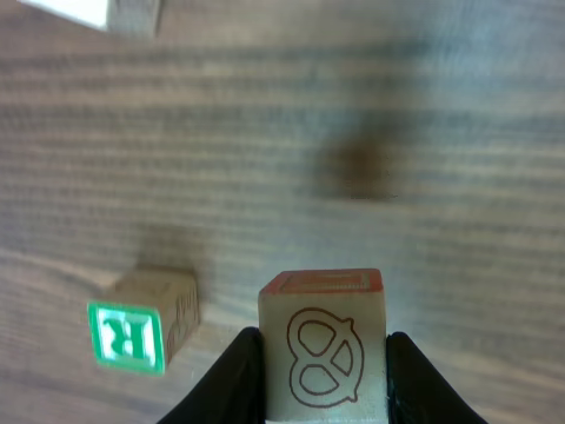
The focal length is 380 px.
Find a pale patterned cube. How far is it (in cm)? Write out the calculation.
Location: (321, 305)
Endpoints: (265, 346), (384, 345)
Apparent size = √((384 − 265)² + (346 − 345)²) = 119 px
Actual size ≈ 2.7 cm
Distance = focal length × actual size / apparent size = 380 × 2.7 / 119 = 8.6 cm
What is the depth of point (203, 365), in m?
0.187
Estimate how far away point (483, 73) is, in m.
0.132
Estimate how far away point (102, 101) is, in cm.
15.1
